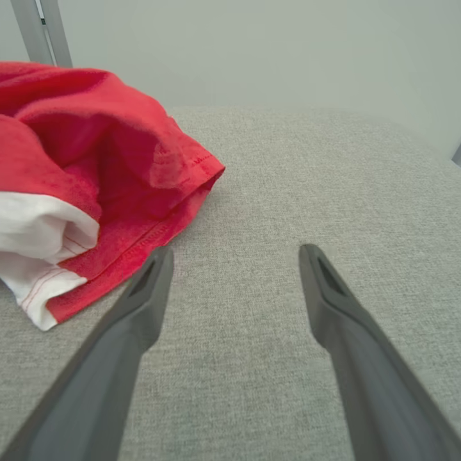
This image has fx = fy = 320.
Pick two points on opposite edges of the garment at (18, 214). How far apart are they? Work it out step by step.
Actual size ≈ 11.7 cm
Endpoints: (18, 63), (18, 305)
Size in pixels = 305 − 63 = 242 px
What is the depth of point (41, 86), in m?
0.152
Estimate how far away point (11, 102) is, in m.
0.154
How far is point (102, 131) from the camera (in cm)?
14.8
